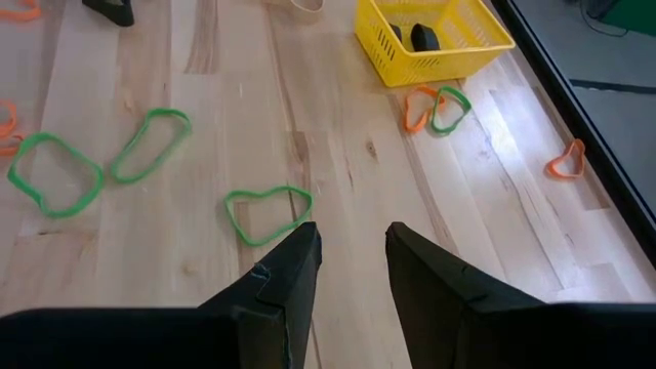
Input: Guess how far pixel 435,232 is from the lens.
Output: Approximately 28.8 centimetres
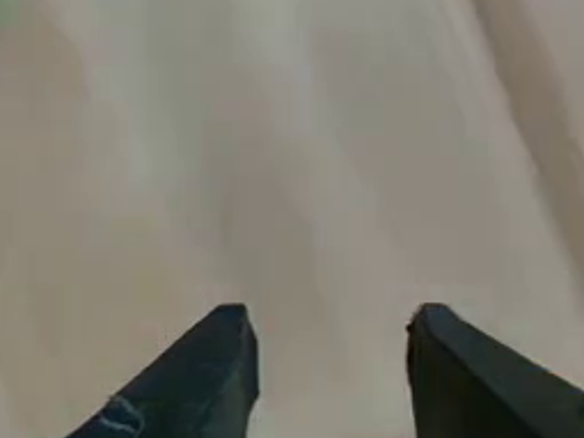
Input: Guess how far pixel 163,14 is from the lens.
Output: Approximately 17.3 centimetres
